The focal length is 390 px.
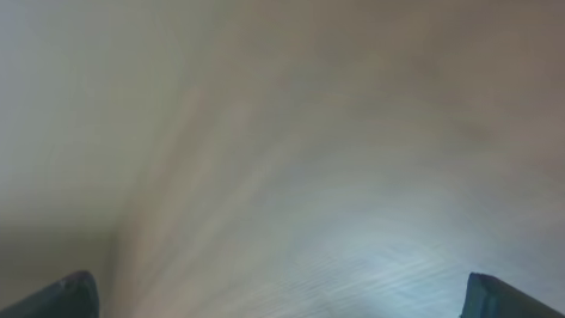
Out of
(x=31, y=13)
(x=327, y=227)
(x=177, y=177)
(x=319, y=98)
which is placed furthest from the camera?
(x=177, y=177)

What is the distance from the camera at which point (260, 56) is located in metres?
0.384

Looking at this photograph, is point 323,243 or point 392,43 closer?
point 392,43

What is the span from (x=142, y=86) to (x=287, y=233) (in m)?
0.408

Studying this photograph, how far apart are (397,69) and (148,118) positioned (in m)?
0.527

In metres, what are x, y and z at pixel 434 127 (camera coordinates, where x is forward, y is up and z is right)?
(0.199, 0.016, 0.078)

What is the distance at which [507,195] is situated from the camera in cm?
16.3

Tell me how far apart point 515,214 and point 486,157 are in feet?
0.091

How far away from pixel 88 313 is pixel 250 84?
327 mm

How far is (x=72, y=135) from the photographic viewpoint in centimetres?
66.2

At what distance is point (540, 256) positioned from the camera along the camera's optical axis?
0.490 ft

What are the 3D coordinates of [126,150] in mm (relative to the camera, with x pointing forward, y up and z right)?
(721, 17, -290)

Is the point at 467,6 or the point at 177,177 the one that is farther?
the point at 177,177

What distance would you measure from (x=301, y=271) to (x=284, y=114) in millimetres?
130

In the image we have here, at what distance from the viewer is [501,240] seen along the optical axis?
0.163m

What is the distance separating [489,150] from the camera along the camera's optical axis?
0.172 meters

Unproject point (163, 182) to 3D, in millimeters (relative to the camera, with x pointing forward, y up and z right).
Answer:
(635, -38, -195)

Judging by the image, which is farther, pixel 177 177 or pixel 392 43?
pixel 177 177

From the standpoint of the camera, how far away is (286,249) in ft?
0.989

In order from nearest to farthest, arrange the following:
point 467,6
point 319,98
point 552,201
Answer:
1. point 552,201
2. point 467,6
3. point 319,98

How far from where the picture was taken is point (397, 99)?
0.732 ft

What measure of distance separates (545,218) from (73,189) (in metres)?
0.832

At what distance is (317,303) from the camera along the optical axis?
0.855ft
